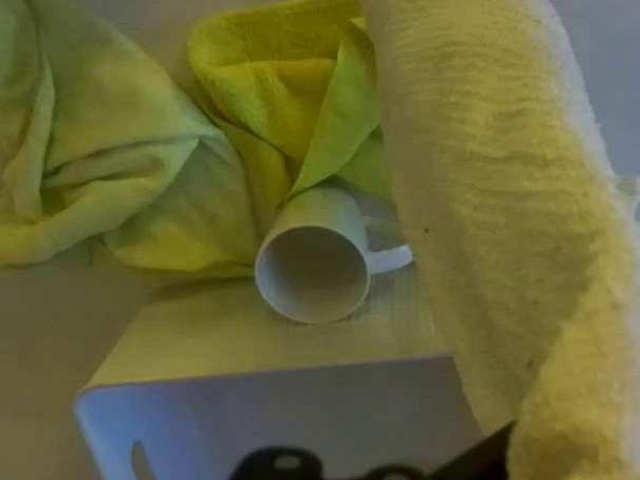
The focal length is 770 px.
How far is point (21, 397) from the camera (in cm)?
75.0
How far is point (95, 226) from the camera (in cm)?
59.0
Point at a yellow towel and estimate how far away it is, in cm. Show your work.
Pixel: (283, 57)
Edges: (272, 5), (305, 189)
Apparent span = √((305 − 272)² + (189 − 5)²) = 187 px
Actual span ≈ 13.1 cm
Distance = focal length × actual span ÷ apparent span = 770 × 13.1 ÷ 187 = 53.9 cm
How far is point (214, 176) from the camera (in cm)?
61.0
